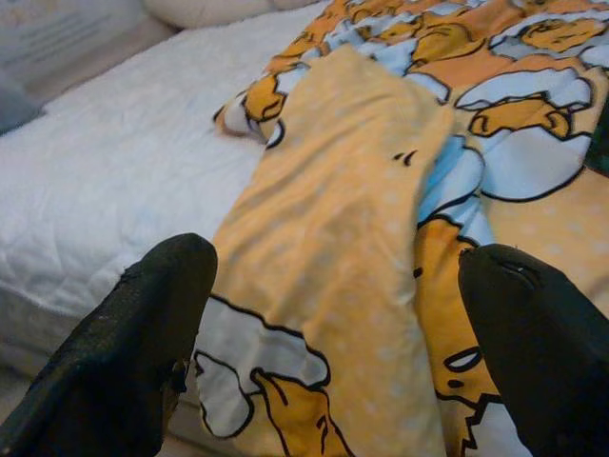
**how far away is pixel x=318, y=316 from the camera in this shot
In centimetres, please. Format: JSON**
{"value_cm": 32.9}

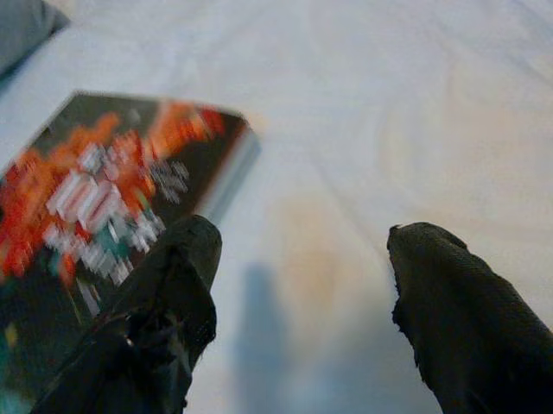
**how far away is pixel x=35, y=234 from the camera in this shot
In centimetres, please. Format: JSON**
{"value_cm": 18.0}

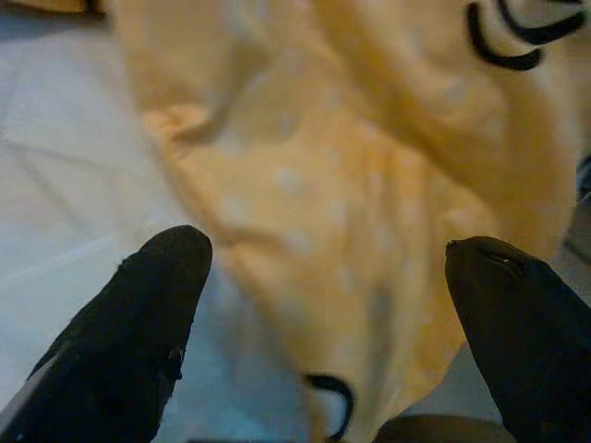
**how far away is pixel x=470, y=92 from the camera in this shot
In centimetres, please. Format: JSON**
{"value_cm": 14.9}

